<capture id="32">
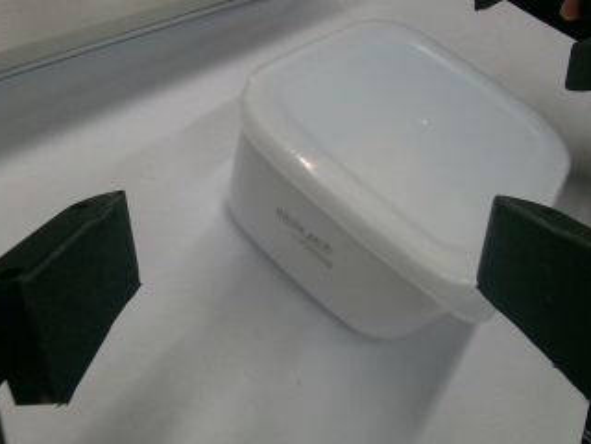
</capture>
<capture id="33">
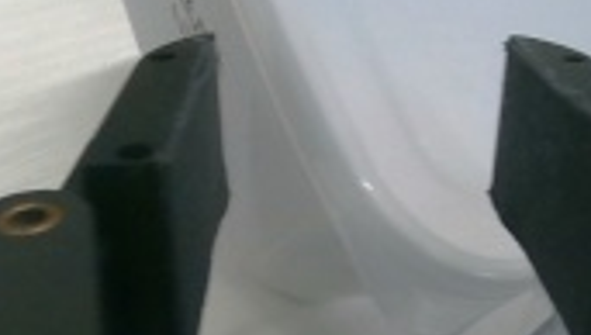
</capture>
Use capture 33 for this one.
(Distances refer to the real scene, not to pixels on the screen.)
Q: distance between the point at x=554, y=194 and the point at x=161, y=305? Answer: 2.1 inches
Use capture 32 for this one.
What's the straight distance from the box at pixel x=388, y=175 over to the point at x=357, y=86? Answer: 1.7 inches
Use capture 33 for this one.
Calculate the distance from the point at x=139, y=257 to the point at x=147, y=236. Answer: 0.1 inches
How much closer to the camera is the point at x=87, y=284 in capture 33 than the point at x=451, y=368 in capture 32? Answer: 4.1 inches
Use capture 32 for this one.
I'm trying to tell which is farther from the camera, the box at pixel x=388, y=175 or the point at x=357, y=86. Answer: the point at x=357, y=86
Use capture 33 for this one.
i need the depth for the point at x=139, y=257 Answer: 3.5 inches
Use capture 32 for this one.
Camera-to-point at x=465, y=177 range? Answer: 5.8 inches
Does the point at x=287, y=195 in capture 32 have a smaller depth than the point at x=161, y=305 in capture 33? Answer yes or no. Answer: no
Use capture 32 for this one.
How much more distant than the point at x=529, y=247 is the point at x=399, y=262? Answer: 1.6 inches
